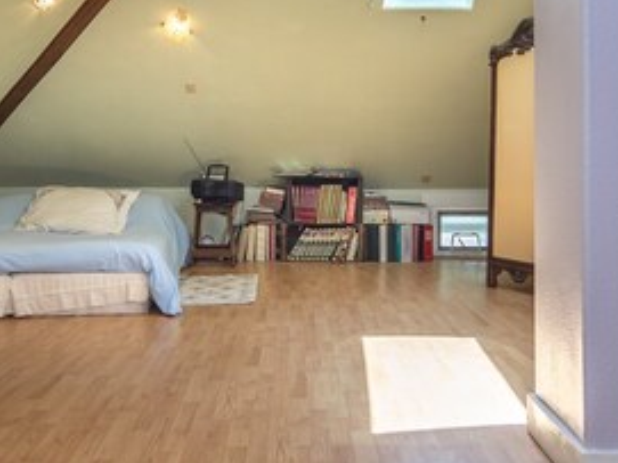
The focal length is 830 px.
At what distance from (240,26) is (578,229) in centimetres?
411

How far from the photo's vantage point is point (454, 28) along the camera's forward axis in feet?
19.5

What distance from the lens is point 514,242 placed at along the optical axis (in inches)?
219

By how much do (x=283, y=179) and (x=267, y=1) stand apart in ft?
6.27

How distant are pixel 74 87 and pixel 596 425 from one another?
5.07 metres

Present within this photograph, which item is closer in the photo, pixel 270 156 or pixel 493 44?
pixel 493 44

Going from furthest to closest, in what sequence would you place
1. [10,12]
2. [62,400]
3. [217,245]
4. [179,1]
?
[217,245], [179,1], [10,12], [62,400]

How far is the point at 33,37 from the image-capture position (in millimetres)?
5426

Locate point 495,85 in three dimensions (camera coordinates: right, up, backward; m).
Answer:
(1.32, 1.03, -5.74)

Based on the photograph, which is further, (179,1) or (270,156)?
(270,156)

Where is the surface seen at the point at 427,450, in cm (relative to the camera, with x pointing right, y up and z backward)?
(37, -68, -265)

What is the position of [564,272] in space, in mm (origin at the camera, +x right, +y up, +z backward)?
(738, -116, -2388)

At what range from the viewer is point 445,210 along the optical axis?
746 centimetres

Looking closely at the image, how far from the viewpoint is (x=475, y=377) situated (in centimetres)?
350

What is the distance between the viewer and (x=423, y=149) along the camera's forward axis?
704cm

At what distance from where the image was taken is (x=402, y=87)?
254 inches

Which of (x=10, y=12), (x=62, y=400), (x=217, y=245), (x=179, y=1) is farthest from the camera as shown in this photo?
(x=217, y=245)

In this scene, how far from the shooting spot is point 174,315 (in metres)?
4.85

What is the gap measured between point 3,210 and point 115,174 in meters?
1.38

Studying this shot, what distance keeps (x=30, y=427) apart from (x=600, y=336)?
6.29ft

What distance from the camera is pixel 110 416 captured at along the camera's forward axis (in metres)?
3.04

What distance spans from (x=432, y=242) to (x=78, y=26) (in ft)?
11.3

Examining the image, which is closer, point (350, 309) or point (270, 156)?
point (350, 309)
